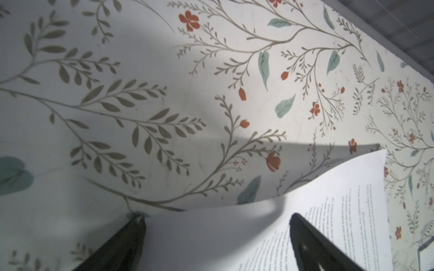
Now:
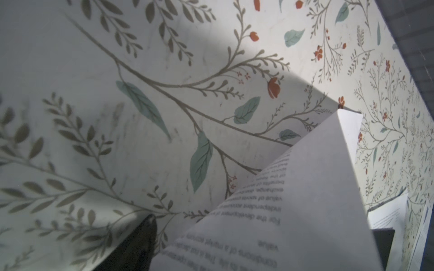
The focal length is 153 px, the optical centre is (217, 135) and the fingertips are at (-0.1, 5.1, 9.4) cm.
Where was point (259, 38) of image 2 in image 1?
[250, 123]
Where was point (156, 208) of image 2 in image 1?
out of view
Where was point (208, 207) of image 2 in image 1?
out of view
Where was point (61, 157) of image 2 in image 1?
out of view
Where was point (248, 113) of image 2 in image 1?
[250, 195]
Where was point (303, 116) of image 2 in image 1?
[312, 176]
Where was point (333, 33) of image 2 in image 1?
[327, 84]
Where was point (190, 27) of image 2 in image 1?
[184, 142]
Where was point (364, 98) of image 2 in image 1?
[379, 130]
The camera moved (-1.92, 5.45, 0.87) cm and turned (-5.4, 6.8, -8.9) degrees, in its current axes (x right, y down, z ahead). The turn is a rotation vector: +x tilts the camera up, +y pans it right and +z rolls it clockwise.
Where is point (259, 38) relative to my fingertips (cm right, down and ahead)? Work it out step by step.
Same point in image 1: (250, 123)
Lens distortion: small
Corrected for the turn = (250, 123) rotated by (5.4, -6.8, 8.9) degrees = (234, 113)
Disparity in y = 113 - 38 = 75 px
Pixels from centre = 113 - 135 = -22 px
Depth = (focal length * move down - pixels from centre * move ahead) / disparity = (153 * 5.45 - (-22) * 0.87) / 75 = (833.85 - (-19.14)) / 75 = 852.99 / 75 = 11.4 cm
Right of the camera ~ 3.2 cm
Down from the camera ~ -6.8 cm
Offset = (right, down, depth) - fingertips = (3.2, -6.8, 11.4) - (-0.1, 5.1, 9.4) = (3.3, -11.9, 2.0) cm
Would the fingertips close on that exact spot? no
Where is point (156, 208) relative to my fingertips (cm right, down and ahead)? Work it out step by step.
Same point in image 1: out of view, so can't triangulate
Depth ~ 9.8 cm
Right of the camera ~ -3.9 cm
Down from the camera ~ 4.4 cm
Offset = (right, down, depth) - fingertips = (-3.9, 4.4, 9.8) - (-0.1, 5.1, 9.4) = (-3.8, -0.7, 0.4) cm
Would the fingertips close on that exact spot? maybe
